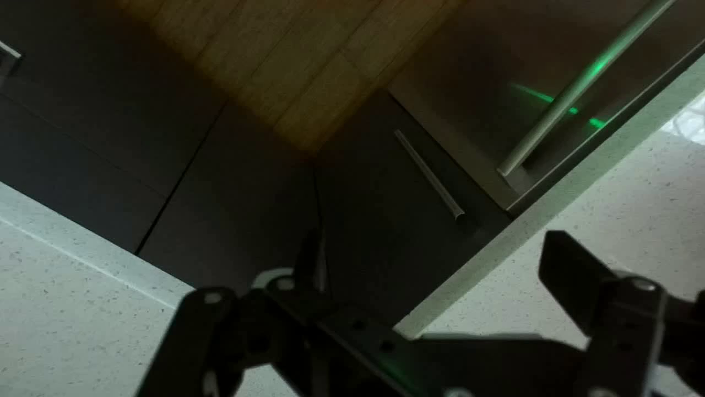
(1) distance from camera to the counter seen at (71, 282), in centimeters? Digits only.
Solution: 34.2
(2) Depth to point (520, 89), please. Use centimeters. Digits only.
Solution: 58.2
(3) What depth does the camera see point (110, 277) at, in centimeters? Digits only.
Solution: 34.6
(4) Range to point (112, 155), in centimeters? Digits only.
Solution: 48.3
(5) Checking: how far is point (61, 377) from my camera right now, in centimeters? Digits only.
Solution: 38.6
